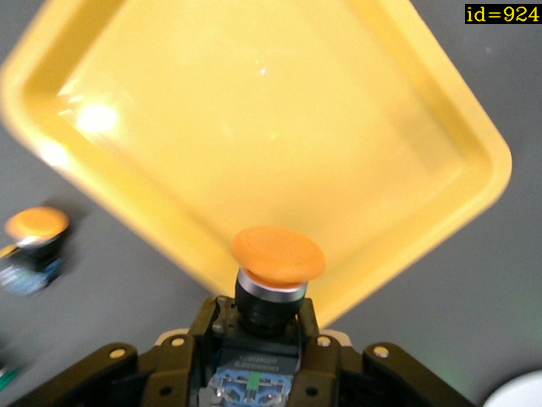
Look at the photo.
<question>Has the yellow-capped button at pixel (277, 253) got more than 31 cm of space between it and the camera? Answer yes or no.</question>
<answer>no</answer>
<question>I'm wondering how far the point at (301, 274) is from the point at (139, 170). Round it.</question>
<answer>About 21 cm apart.</answer>
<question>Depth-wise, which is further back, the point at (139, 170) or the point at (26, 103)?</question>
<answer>the point at (139, 170)</answer>
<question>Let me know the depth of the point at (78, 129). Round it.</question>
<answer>I'd say 27 cm.</answer>
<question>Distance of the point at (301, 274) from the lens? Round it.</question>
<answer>Around 12 cm.</answer>
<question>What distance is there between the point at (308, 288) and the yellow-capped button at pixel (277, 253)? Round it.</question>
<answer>Looks like 23 cm.</answer>
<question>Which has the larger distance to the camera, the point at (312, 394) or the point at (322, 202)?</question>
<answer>The point at (322, 202) is the farther one.</answer>
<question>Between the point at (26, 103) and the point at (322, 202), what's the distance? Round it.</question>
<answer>Estimated: 25 cm.</answer>
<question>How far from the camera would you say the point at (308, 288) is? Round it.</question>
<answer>Around 34 cm.</answer>
